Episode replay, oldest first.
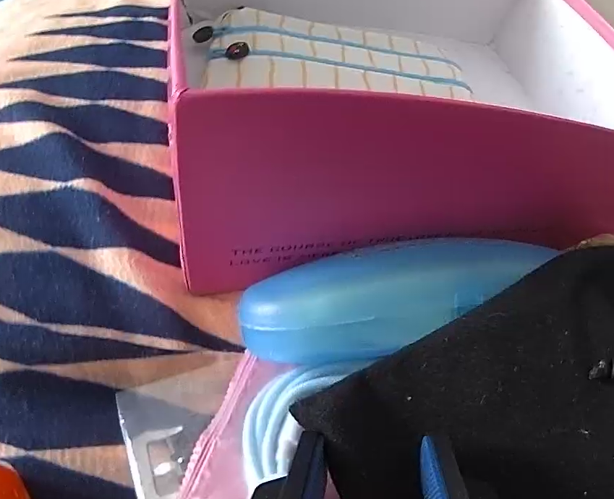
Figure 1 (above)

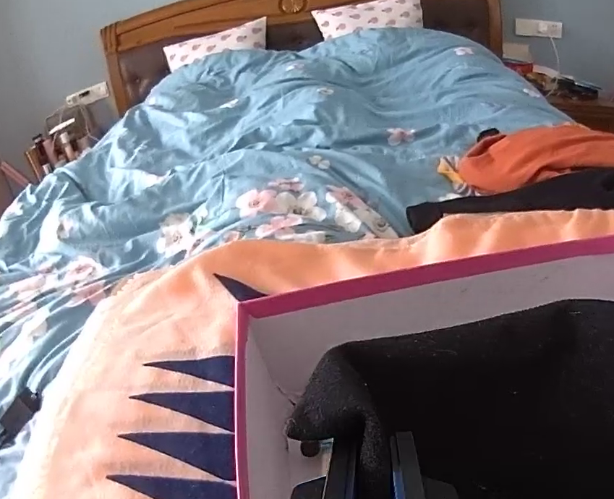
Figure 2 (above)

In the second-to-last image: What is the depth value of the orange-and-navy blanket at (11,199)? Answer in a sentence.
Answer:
The distance between the lens and the orange-and-navy blanket at (11,199) is 20.3cm.
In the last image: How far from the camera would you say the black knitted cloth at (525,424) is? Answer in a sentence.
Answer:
Relative to the camera, the black knitted cloth at (525,424) sits at a depth of 12.0cm.
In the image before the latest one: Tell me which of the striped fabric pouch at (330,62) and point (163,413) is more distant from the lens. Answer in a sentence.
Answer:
Given the striped fabric pouch at (330,62) and point (163,413), the farther one from the lens is the striped fabric pouch at (330,62).
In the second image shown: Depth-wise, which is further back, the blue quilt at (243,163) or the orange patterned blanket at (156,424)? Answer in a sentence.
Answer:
Of the blue quilt at (243,163) and the orange patterned blanket at (156,424), the more remote from the camera is the blue quilt.
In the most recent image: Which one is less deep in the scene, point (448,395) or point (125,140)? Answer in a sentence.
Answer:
Checking point (448,395) against point (125,140), the one with less depth is point (448,395).
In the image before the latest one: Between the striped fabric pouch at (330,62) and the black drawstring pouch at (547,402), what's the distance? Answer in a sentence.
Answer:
The segment joining the striped fabric pouch at (330,62) and the black drawstring pouch at (547,402) has a length of 24.2cm.
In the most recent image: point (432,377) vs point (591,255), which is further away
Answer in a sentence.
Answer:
Given point (432,377) and point (591,255), the farther one from the lens is point (591,255).
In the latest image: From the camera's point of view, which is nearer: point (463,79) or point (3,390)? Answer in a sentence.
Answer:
Comparing point (463,79) and point (3,390), the smaller distance from the camera belongs to point (3,390).
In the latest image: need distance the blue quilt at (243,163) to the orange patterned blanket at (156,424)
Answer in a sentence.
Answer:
Taking depth into account, the blue quilt at (243,163) and the orange patterned blanket at (156,424) are 62.9cm apart.
